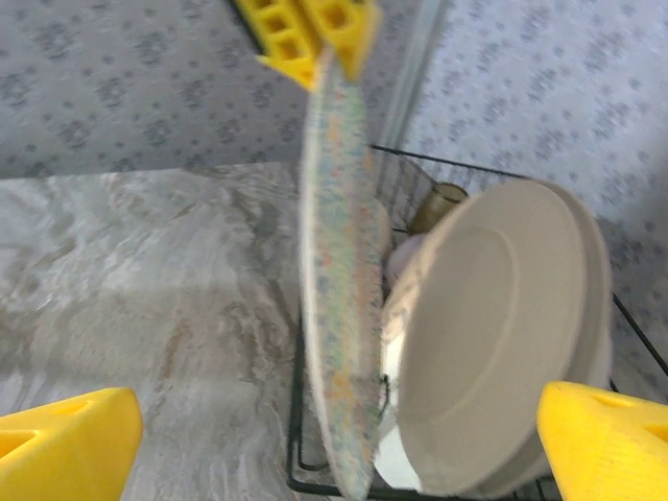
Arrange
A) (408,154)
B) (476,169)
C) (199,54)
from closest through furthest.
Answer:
(199,54) → (476,169) → (408,154)

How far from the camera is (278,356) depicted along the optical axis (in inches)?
16.56

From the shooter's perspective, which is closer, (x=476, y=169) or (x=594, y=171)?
(x=594, y=171)

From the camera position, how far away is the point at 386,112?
83.8 centimetres

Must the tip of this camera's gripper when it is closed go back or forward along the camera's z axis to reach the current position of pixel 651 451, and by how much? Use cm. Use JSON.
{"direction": "back", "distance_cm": 3.1}

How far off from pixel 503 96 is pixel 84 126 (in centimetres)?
64.7

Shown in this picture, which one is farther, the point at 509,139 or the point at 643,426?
the point at 509,139

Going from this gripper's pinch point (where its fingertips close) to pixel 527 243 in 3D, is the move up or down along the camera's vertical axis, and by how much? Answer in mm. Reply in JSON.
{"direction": "up", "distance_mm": 40}

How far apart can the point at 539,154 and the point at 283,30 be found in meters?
0.54

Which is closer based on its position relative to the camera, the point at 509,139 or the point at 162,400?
the point at 162,400

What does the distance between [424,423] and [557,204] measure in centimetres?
17.4

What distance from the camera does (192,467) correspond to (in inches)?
12.84

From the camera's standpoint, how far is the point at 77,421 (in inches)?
2.89

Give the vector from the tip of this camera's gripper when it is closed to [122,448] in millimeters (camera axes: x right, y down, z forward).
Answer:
(-47, 7, -6)

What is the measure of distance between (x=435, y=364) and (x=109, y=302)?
0.34 m

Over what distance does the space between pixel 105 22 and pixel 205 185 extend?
244 millimetres

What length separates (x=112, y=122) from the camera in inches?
24.18

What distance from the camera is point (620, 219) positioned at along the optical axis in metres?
0.52

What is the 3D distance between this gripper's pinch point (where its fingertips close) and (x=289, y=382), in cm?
32.5

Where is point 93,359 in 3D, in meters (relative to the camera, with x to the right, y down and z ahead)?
(-0.226, 0.102, 0.378)

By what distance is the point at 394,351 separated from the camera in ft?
1.22

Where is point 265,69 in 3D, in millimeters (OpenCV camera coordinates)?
(-115, -299, 668)

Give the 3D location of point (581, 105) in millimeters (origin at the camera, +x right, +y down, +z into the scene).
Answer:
(333, -196, 545)

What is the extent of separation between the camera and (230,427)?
0.36 metres

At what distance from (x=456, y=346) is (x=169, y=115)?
22.65 inches

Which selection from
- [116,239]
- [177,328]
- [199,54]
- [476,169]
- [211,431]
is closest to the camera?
[211,431]

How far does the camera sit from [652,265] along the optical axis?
50.0cm
